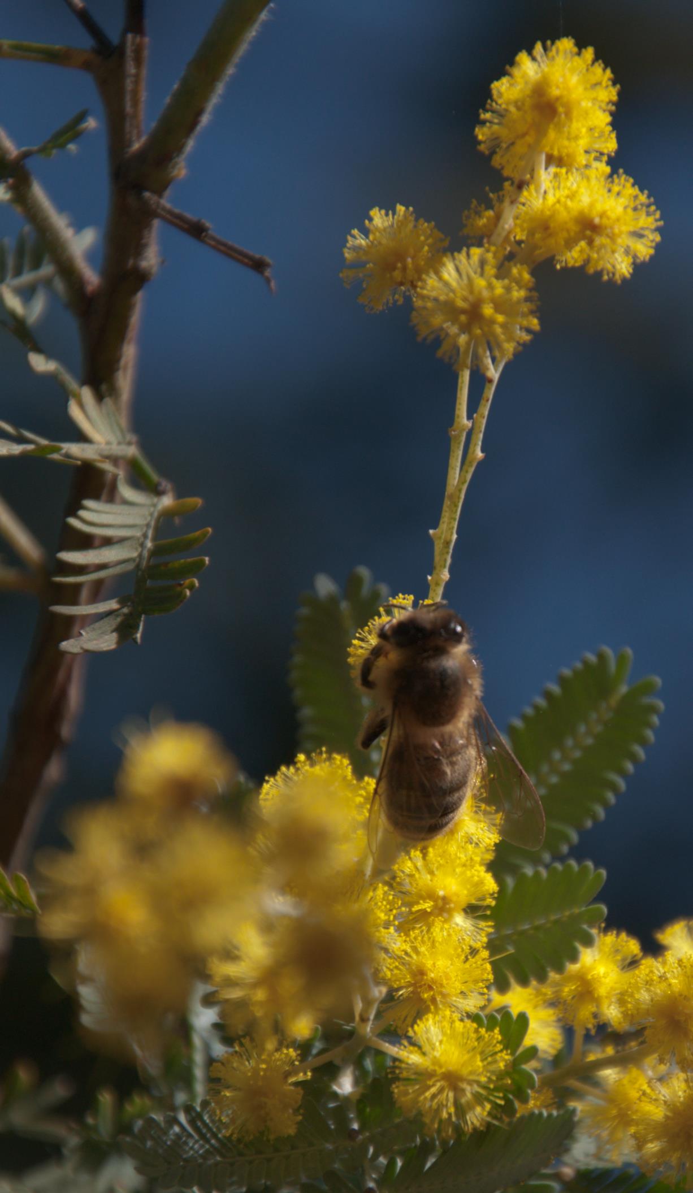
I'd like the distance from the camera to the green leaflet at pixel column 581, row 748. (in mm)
97 millimeters
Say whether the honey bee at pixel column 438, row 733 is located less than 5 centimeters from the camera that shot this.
no
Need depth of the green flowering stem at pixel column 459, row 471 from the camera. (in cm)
7.7 centimeters
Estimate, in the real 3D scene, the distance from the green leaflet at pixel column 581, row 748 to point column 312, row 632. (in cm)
1.9 centimeters
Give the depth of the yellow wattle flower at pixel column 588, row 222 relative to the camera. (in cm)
7.8 centimeters
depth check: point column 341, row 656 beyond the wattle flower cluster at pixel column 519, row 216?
yes
